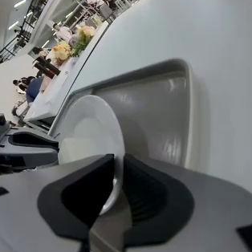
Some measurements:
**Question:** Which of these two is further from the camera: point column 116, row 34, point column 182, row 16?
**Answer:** point column 116, row 34

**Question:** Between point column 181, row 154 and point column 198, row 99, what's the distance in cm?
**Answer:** approx. 6.8 centimeters

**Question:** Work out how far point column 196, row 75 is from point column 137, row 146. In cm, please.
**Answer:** approx. 12.0 centimeters

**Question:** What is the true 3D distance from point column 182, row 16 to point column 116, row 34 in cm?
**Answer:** approx. 31.6 centimeters

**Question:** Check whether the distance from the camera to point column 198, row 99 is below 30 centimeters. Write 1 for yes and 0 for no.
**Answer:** 1

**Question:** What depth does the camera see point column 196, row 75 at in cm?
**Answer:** approx. 14.1 centimeters

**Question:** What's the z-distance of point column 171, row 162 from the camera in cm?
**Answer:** approx. 11.7 centimeters

